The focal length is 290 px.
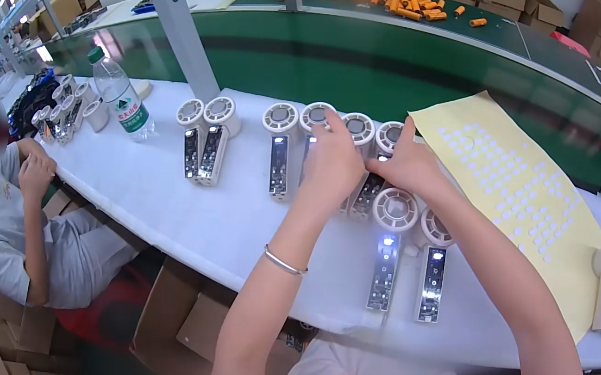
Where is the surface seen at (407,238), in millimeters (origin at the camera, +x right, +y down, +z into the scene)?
(143, 69, 360)

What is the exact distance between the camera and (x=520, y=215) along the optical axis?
0.350 meters

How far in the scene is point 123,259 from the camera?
81.9 cm

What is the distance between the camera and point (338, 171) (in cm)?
28.8

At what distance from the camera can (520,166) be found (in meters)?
0.387

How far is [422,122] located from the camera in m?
0.454

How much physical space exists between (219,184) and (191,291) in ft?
2.258

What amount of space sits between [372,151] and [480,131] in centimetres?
22.7

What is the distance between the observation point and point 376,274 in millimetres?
312

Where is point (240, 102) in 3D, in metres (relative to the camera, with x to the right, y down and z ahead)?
(-0.119, -0.165, 0.532)

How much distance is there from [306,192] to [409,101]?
1.823 feet

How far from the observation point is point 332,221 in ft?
1.283

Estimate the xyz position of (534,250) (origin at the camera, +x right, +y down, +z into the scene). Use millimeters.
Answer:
(355, 100, 318)

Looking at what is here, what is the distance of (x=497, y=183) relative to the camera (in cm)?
38.1

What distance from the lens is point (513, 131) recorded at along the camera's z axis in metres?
0.432

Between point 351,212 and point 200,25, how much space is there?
0.960 meters
